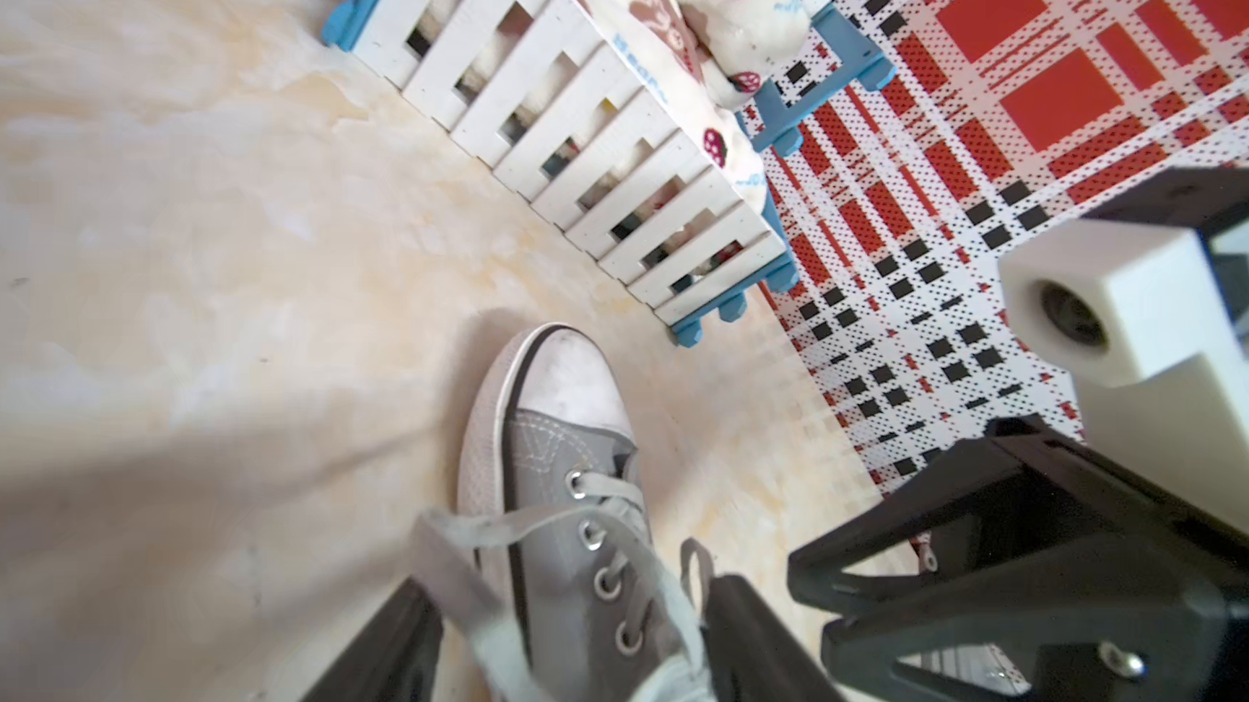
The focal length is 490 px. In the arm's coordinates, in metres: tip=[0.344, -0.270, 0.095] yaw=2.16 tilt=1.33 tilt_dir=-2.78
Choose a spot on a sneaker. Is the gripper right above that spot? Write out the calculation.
Sneaker: pixel (540, 568)
Spot straight below the gripper: (375, 679)
Offset right in the image: about 0.027 m
Offset up in the image: about 0.025 m
Image right, in the arm's axes = (cos(yaw), sin(yaw)) = (cos(2.16), sin(2.16)) = (-0.556, 0.831)
Image up, in the arm's axes = (-sin(yaw), cos(yaw)) = (-0.831, -0.556)
Move = offset right * image right + offset up * image up = 0.027 * (-0.556, 0.831) + 0.025 * (-0.831, -0.556) = (-0.036, 0.009) m
New position = tip + move = (0.344, -0.270) + (-0.036, 0.009) = (0.308, -0.261) m
Length of the move = sqrt((-0.036)^2 + 0.009^2) = 0.037 m
Lined up (within 0.02 m)? 0.037 >= 0.02, so no
